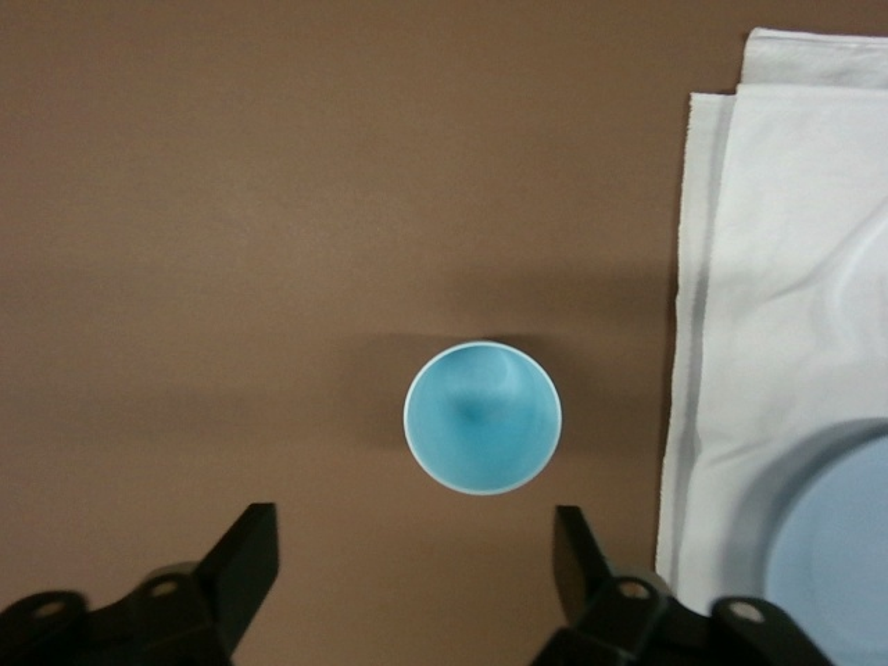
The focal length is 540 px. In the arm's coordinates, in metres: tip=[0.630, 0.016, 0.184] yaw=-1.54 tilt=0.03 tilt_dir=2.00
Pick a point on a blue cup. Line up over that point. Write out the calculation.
Blue cup: pixel (484, 416)
Going straight down, the gripper lands at: (438, 420)
Offset right in the picture ≈ 0.028 m
Offset up in the picture ≈ -0.004 m
Picture right, in the arm's axes = (cos(yaw), sin(yaw)) = (cos(-1.54), sin(-1.54)) = (0.031, -1.000)
Picture up, in the arm's axes = (-sin(yaw), cos(yaw)) = (1.000, 0.031)
Move = offset right × picture right + offset up × picture up = 0.028 × (0.031, -1.000) + (-0.004) × (1.000, 0.031) = (-0.003, -0.028) m
Target = tip + move = (0.630, 0.016) + (-0.003, -0.028) = (0.627, -0.012) m
Distance to move = √((-0.003)² + (-0.028)²) = 0.028 m
Lined up to begin with (within 0.02 m)? 0.028 ≥ 0.02, so no
